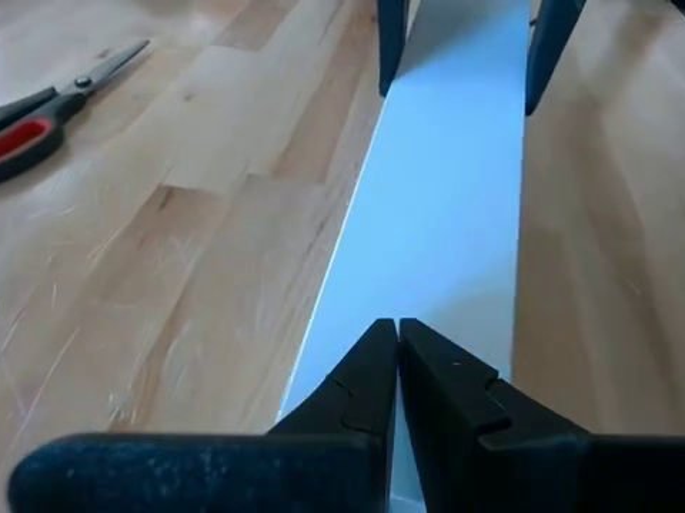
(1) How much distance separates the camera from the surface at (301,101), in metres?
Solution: 0.324 metres
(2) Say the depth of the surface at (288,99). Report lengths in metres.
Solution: 0.326 metres
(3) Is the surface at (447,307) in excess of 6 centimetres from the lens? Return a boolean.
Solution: true
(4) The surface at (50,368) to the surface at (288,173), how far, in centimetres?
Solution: 15.1 centimetres
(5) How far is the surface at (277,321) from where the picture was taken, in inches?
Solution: 7.7 inches
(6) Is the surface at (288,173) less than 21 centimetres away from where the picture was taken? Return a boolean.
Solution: false
